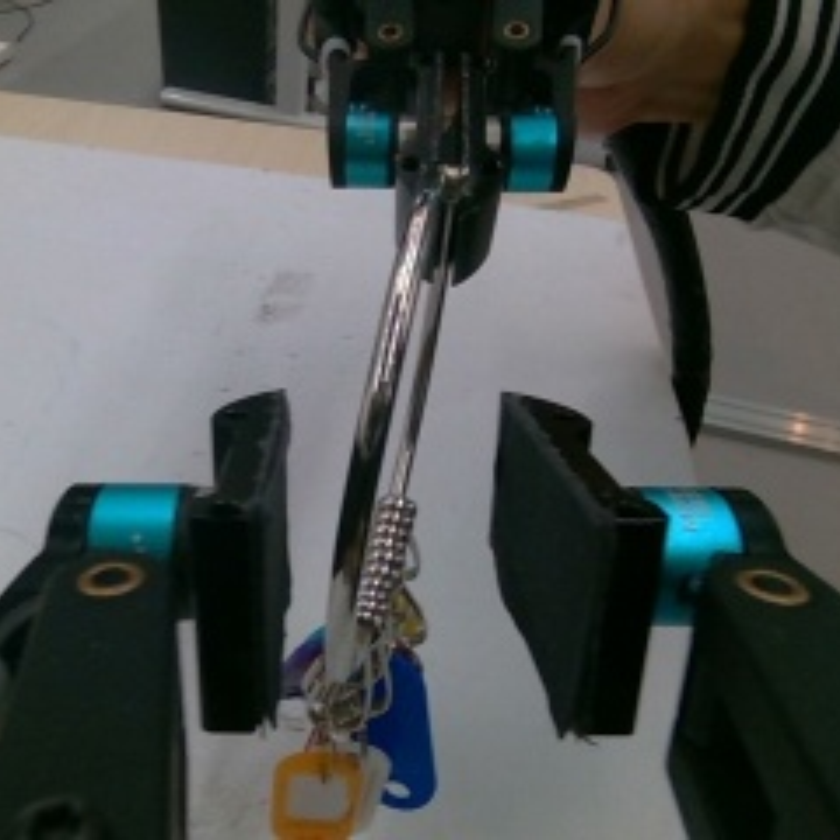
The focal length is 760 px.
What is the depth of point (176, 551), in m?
0.08
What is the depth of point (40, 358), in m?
0.38
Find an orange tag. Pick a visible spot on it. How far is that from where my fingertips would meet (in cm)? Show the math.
Where the fingertips would meet: pixel (383, 470), depth ≈ 11.4 cm
Orange tag: pixel (320, 775), depth ≈ 16.3 cm
Forward = object depth - fingertip depth = 16.3 - 11.4 = 4.9 cm
Right of the fingertips ≈ -0.9 cm
Down from the fingertips ≈ 6.9 cm
Total distance = √(forward² + right² + down²) = √(4.9² + (-0.9)² + 6.9²) = 8.5 cm
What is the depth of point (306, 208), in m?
0.51
